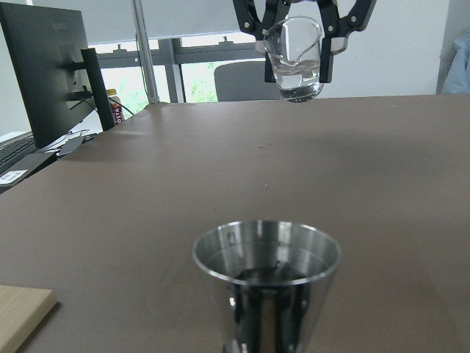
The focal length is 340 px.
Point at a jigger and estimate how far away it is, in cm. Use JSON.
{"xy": [268, 271], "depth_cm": 13.1}
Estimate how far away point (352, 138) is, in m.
0.806
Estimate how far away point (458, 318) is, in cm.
32.3
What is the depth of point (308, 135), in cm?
84.8
